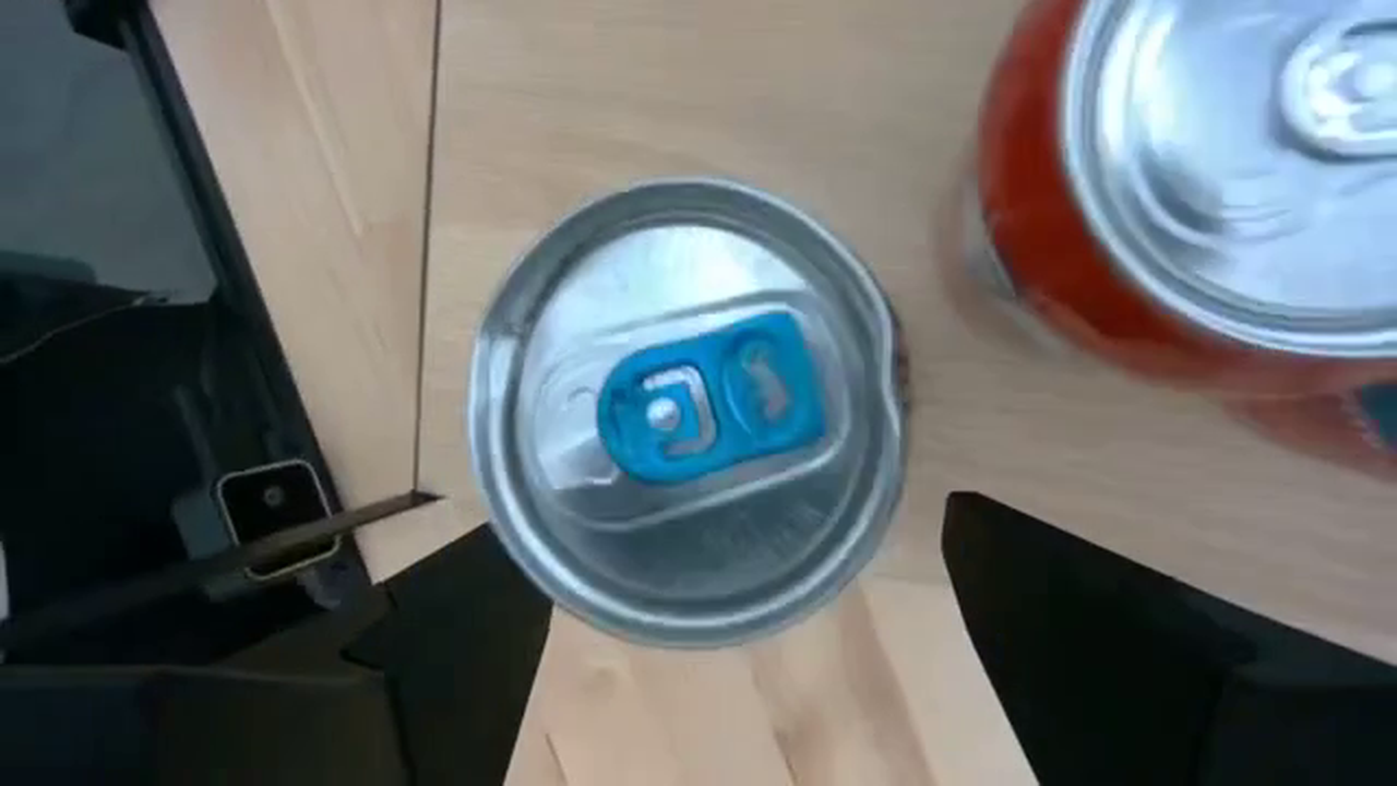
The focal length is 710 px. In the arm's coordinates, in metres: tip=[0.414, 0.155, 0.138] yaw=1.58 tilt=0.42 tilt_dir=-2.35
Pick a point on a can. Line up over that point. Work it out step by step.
Can: pixel (686, 415)
Where the gripper would land: (761, 517)
Offset right in the image: about -0.004 m
Offset up in the image: about 0.018 m
Image right, in the arm's axes = (cos(yaw), sin(yaw)) = (cos(1.58), sin(1.58)) = (-0.009, 1.000)
Image up, in the arm's axes = (-sin(yaw), cos(yaw)) = (-1.000, -0.009)
Move = offset right * image right + offset up * image up = -0.004 * (-0.009, 1.000) + 0.018 * (-1.000, -0.009) = (-0.018, -0.004) m
New position = tip + move = (0.414, 0.155) + (-0.018, -0.004) = (0.396, 0.151) m
Distance to move = sqrt((-0.018)^2 + (-0.004)^2) = 0.018 m
Lined up before the move (within 0.02 m)? 0.018 < 0.02, so yes
